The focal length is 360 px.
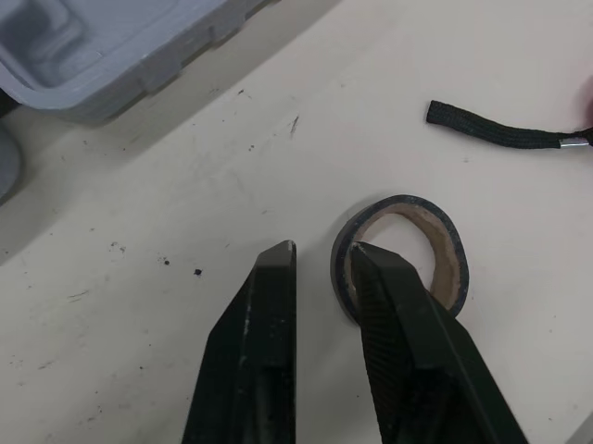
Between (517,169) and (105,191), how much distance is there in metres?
0.137

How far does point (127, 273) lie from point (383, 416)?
8.0 centimetres

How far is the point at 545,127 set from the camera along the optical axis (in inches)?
5.08

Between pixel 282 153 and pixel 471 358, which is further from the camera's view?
pixel 282 153

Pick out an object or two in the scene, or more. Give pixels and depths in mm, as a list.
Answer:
- tape roll [408,204]: 112 mm

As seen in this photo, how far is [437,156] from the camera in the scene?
12.3 centimetres

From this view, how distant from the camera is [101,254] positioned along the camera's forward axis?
0.107 meters

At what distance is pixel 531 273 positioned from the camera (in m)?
0.122

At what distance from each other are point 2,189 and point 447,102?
13.8 centimetres

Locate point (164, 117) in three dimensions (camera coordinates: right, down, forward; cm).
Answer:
(-4.2, -3.3, 11.3)

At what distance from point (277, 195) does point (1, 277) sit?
3.28 inches

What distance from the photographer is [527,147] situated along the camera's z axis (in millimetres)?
126

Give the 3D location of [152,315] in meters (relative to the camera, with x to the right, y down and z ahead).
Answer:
(-0.043, 0.027, 0.107)

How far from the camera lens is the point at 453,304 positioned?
10.6 centimetres

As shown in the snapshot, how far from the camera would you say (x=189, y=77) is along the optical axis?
0.115m

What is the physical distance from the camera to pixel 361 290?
9.0 cm

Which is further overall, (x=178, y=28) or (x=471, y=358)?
(x=178, y=28)

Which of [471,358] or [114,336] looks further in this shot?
[114,336]
